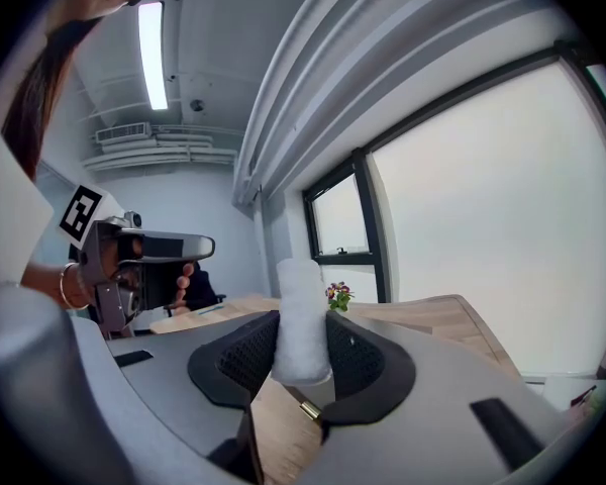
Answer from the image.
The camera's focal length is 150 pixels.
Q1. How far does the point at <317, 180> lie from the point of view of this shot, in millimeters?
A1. 1624 millimeters

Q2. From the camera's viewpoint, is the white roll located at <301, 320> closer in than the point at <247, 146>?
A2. yes

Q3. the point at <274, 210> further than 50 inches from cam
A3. yes

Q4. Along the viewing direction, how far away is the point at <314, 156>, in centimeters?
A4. 118.1 centimeters

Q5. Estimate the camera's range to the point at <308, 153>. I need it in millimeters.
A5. 1271 millimeters

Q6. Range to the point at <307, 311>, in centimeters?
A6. 10.4 centimeters

